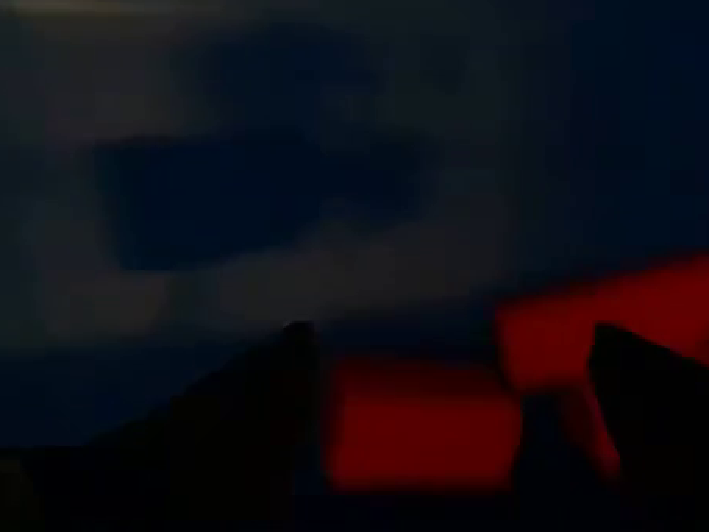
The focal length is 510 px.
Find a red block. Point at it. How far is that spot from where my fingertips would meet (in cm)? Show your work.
Where the fingertips would meet: at (448, 340), depth ≈ 10.9 cm
Red block: at (420, 415), depth ≈ 16.4 cm
Ahead = object depth − fingertip depth = 16.4 − 10.9 = 5.5 cm
Right of the fingertips ≈ -0.3 cm
Down from the fingertips ≈ 3.4 cm
Distance = √(ahead² + right² + down²) = √(5.5² + (-0.3)² + 3.4²) = 6.5 cm
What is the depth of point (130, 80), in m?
0.142
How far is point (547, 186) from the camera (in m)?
0.184
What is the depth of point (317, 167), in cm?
16.2
